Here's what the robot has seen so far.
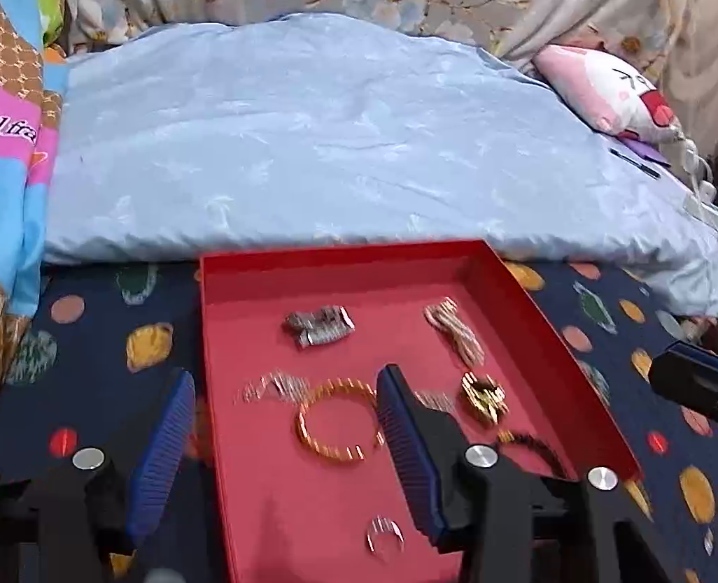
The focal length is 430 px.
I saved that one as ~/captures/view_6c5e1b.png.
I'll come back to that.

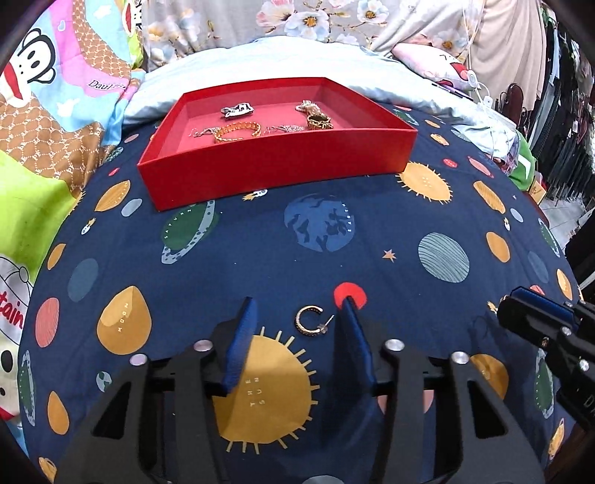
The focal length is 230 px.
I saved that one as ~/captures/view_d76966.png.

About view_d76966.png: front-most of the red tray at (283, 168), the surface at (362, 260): surface at (362, 260)
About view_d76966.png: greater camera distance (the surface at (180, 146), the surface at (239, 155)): surface at (180, 146)
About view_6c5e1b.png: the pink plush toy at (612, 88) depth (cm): 85.2
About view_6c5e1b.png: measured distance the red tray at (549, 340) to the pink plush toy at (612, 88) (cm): 91.5
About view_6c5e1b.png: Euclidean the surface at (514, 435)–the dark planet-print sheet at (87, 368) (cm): 30.0
